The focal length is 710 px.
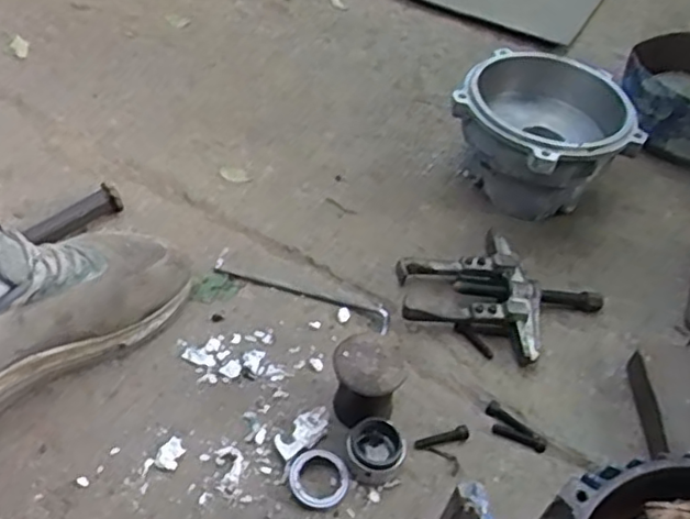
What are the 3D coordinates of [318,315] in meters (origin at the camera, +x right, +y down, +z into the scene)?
(-0.026, 0.053, 0.669)

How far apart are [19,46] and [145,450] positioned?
0.649 meters

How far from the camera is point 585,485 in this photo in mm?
339

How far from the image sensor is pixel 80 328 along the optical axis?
22.86 inches

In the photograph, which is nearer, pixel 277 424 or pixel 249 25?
pixel 277 424

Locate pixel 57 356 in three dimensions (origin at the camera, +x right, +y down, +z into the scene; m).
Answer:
(-0.237, 0.080, 0.582)

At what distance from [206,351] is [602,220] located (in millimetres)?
464

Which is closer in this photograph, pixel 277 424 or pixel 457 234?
pixel 277 424

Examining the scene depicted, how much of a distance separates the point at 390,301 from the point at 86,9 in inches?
28.12

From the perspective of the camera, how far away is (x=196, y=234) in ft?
2.422

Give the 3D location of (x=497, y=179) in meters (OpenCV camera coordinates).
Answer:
(0.167, -0.087, 0.774)

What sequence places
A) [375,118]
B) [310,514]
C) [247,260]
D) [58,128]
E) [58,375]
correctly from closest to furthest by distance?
[310,514], [58,375], [247,260], [58,128], [375,118]

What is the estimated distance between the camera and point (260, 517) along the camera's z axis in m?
0.541

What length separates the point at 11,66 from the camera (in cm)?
92.6

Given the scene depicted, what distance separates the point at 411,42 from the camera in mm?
1099

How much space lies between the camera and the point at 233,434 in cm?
58.4

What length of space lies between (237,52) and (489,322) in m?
0.607

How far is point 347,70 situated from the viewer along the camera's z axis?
103.8 cm

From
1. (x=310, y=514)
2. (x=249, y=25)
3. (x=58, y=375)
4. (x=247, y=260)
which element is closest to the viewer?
(x=310, y=514)

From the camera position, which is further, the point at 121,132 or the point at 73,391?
the point at 121,132

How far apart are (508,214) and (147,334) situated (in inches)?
16.04

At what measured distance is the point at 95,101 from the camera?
902mm

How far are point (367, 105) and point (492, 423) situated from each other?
50.7 cm
